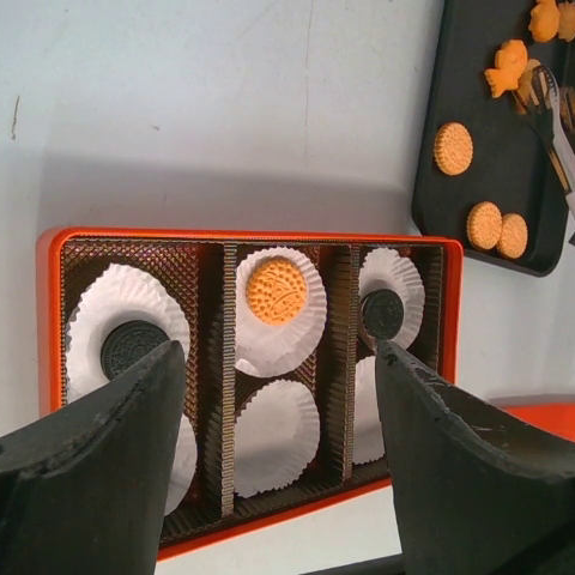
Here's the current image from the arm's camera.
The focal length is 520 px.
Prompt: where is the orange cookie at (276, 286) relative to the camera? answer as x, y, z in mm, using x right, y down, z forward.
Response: (-6, -2, 384)

